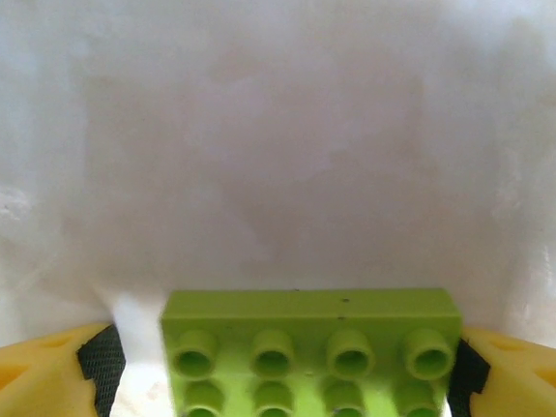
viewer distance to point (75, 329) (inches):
3.4
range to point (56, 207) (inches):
3.2
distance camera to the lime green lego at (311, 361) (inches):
3.1
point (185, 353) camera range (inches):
3.1
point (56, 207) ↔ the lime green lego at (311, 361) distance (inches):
2.5
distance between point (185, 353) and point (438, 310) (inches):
2.1
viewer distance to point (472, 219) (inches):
3.2
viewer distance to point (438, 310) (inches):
3.1
